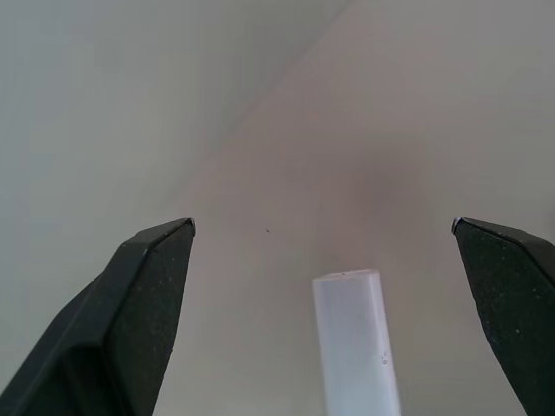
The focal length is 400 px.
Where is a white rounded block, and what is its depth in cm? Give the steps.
Pixel: (356, 347)
Opposite edges: (321, 361), (391, 352)
Apparent span = sqrt((391 - 321)^2 + (361 - 352)^2) = 71 px
True span ≈ 2.2 cm
Distance = focal length * true span / apparent span = 400 * 2.2 / 71 = 12.4 cm
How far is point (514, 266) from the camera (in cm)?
7.6
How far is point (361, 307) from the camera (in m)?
0.125
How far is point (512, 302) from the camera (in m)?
0.077
